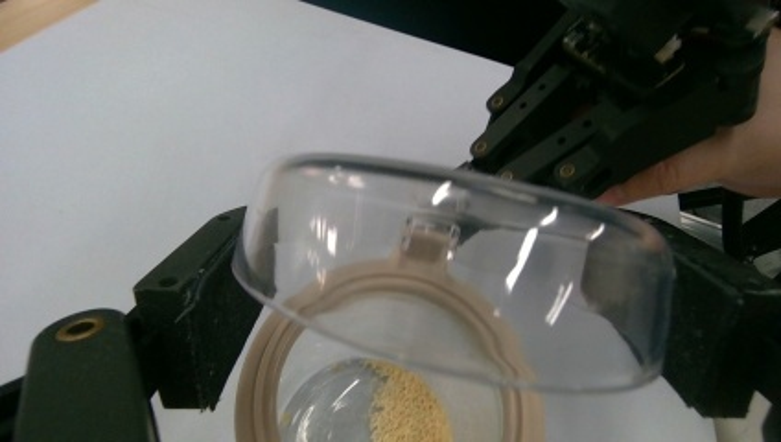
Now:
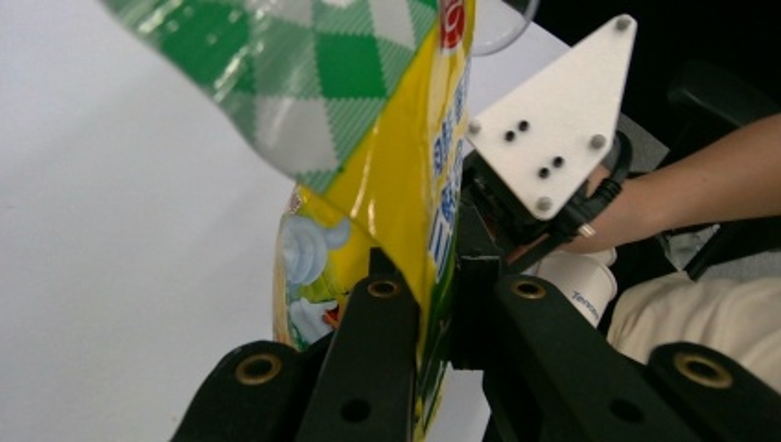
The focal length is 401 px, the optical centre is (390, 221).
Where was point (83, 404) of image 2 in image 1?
out of view
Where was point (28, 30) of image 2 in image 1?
out of view
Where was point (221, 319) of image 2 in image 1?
out of view
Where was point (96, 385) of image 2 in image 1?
out of view
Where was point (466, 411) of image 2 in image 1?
out of view
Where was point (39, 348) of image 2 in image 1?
out of view
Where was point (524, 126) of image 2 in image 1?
out of view
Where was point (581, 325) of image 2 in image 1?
on the gripper
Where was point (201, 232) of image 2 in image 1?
out of view
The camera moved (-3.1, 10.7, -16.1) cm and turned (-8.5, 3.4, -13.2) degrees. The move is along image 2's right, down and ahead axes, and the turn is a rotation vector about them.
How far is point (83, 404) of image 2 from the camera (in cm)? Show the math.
In image 1: out of view, so can't triangulate
Estimated depth ~ 22.2 cm
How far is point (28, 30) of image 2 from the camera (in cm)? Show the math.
In image 1: out of view, so can't triangulate
Estimated depth ~ 30.2 cm
